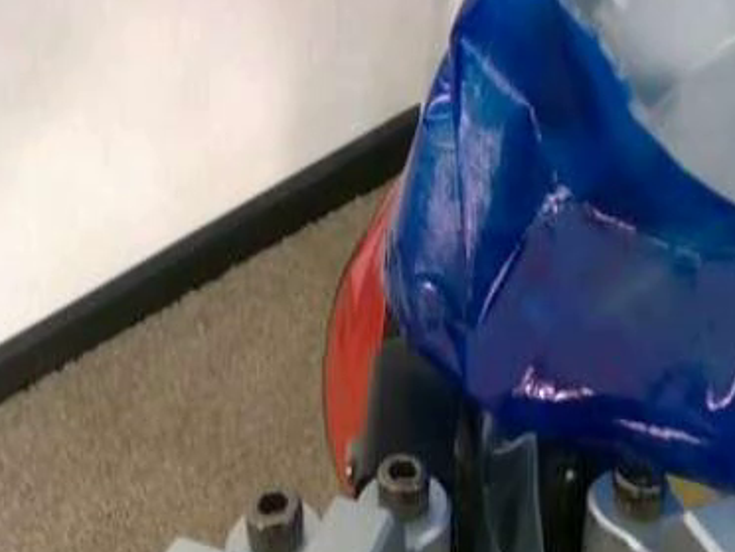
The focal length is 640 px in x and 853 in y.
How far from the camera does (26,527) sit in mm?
529

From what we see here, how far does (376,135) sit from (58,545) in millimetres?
351

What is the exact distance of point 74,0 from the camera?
370 millimetres

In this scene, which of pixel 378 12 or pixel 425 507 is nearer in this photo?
pixel 425 507

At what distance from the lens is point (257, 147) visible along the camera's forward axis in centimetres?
49.5

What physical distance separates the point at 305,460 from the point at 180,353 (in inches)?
5.20

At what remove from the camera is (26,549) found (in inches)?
20.58

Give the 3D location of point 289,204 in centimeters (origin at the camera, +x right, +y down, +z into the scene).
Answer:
(-6.3, -4.3, 54.5)

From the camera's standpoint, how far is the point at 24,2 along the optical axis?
1.184 feet

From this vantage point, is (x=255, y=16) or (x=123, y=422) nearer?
(x=255, y=16)

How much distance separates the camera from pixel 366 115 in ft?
1.691

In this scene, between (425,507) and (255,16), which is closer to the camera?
(425,507)

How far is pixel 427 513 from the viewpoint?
0.087 m

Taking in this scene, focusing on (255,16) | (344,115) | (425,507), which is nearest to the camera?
(425,507)

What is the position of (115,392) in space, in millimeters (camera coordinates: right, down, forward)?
(-208, 74, 553)

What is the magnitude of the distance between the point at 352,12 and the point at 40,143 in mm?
207

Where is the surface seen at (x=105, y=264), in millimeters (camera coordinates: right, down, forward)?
(-202, -6, 522)

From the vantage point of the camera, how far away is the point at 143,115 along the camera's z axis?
0.439 metres

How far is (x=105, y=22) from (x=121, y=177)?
0.337ft

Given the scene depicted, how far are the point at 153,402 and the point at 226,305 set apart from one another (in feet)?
0.274

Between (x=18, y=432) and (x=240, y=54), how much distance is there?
0.320 meters

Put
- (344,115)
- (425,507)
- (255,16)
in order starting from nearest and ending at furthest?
(425,507), (255,16), (344,115)

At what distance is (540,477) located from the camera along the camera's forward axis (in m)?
0.097
